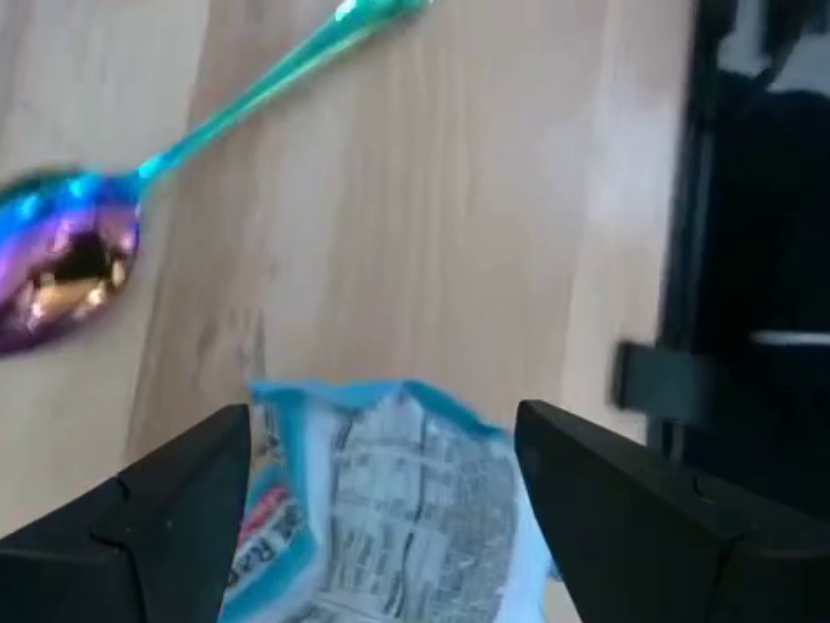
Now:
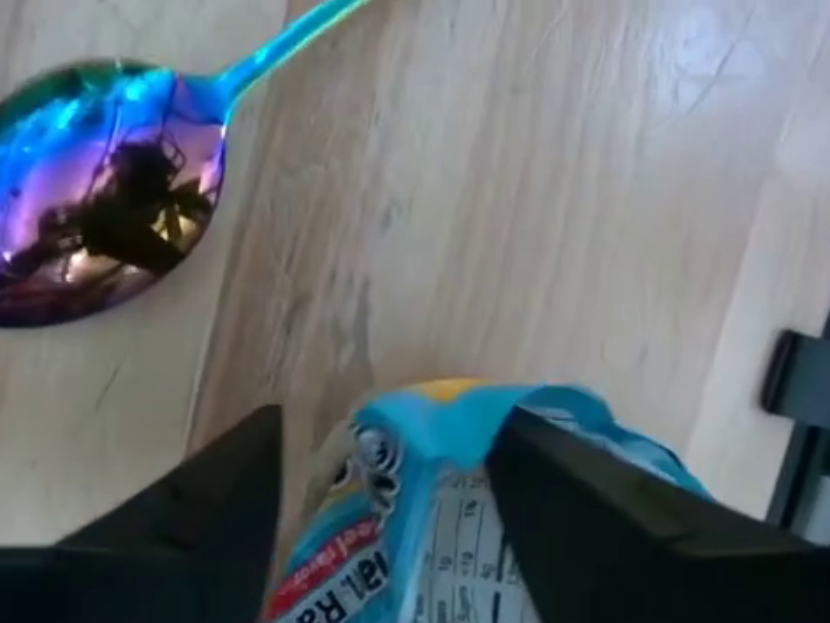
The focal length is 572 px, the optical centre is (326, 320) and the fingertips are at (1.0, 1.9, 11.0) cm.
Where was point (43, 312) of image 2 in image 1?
[14, 344]
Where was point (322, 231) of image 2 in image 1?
[223, 282]
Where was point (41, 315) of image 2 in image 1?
[12, 347]
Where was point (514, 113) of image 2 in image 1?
[367, 188]
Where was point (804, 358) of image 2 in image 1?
[639, 362]
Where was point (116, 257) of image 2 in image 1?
[66, 302]
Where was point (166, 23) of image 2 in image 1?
[101, 142]
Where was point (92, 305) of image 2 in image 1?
[50, 338]
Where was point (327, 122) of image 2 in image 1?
[222, 204]
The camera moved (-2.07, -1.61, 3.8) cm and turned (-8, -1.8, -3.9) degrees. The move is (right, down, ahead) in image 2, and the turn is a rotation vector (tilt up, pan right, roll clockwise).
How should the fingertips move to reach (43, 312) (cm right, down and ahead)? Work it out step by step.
Same point in image 1: (14, 344)
Lens distortion: small
With the camera's turn undone = (14, 344) rotated by (8, 1.8, 3.9) degrees = (37, 244)
Disparity in y = 244 - 312 = -68 px
Pixels from centre = 244 - 320 = -76 px
Depth = (focal length · move down - pixels from centre · move ahead) / disparity = (572 · (-1.61) - (-76) · 3.8) / (-68) = (-920.92 - (-288.8)) / (-68) = -632.12 / (-68) = 9.3 cm
Right of the camera = (x - centre x) · depth / focal length = (43 - 326) · 9.3 / 572 = -4.6 cm
Down from the camera = (y - centre y) · depth / focal length = (312 - 320) · 9.3 / 572 = -0.1 cm
From the fingertips = (right, down, depth) - fingertips = (-4.6, -0.1, 9.3) - (1.0, 1.9, 11.0) = (-5.6, -2.0, -1.7) cm
Between the fingers? no
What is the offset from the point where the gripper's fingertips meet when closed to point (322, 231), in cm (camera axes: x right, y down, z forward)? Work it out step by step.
Same point in image 1: (223, 282)
Lens distortion: small
With the camera's turn undone = (223, 282) rotated by (8, 1.8, 3.9) degrees = (245, 194)
Disparity in x = 245 - 322 = -77 px
Pixels from centre = 245 - 326 = -81 px
Depth = (focal length · move right - pixels from centre · move ahead) / disparity = (572 · (-2.07) - (-81) · 3.8) / (-77) = (-1184.04 - (-307.8)) / (-77) = -876.24 / (-77) = 11.4 cm
Right of the camera = (x - centre x) · depth / focal length = (322 - 326) · 11.4 / 572 = -0.1 cm
Down from the camera = (y - centre y) · depth / focal length = (231 - 320) · 11.4 / 572 = -1.8 cm
From the fingertips = (right, down, depth) - fingertips = (-0.1, -1.8, 11.4) - (1.0, 1.9, 11.0) = (-1.1, -3.7, 0.4) cm
Between the fingers? no
